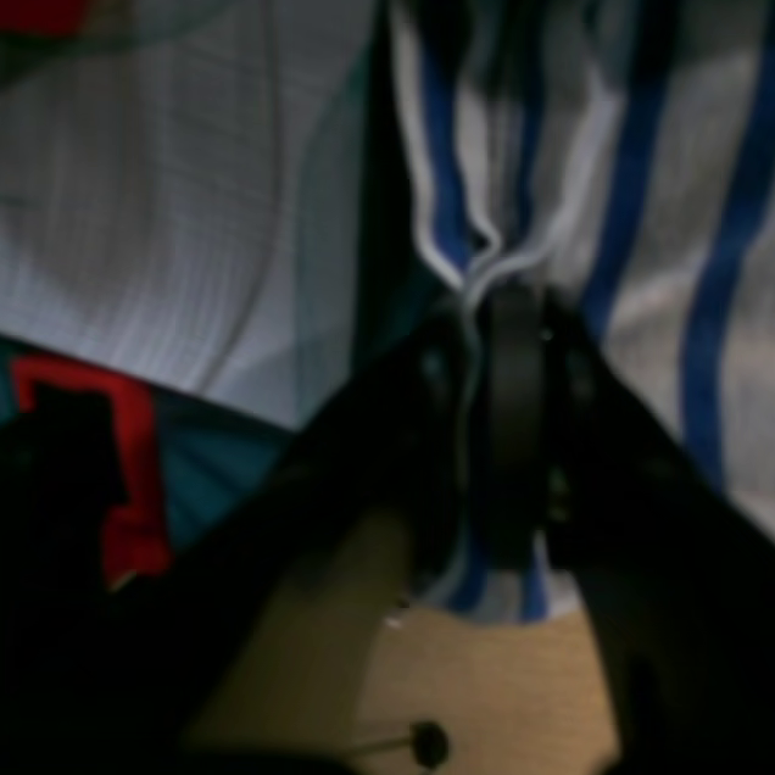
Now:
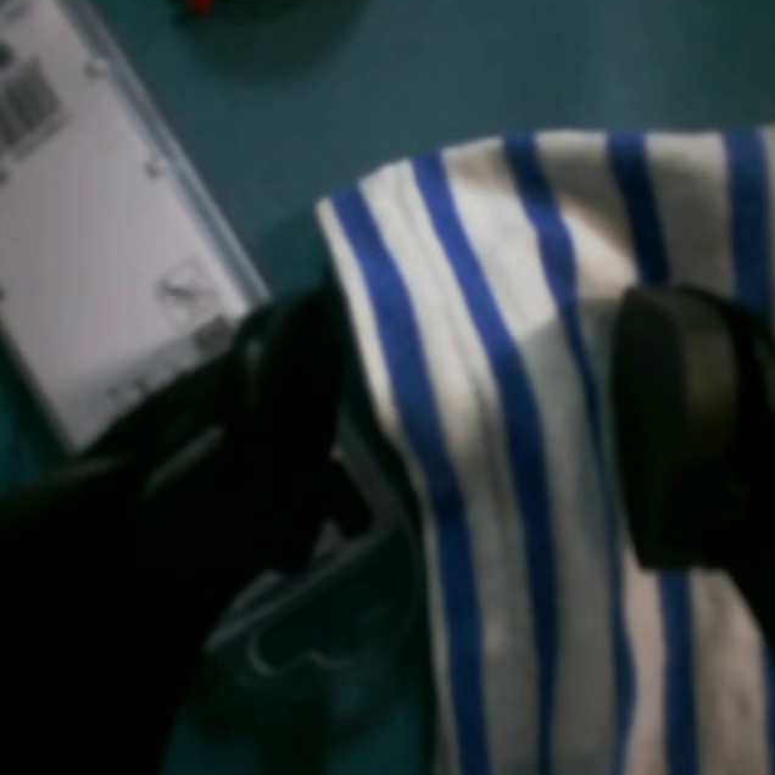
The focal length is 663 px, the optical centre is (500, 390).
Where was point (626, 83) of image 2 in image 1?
out of view
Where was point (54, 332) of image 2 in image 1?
out of view
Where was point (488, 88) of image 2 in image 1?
out of view
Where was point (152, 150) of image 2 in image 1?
out of view
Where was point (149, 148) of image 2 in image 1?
out of view
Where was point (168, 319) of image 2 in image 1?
out of view
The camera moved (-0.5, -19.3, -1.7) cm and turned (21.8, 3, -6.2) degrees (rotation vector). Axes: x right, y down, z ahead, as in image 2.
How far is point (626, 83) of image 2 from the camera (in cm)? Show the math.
In image 1: out of view, so can't triangulate
Depth by eye ~ 12.4 cm
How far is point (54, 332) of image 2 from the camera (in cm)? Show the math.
In image 1: out of view, so can't triangulate
Depth by eye ~ 12.9 cm
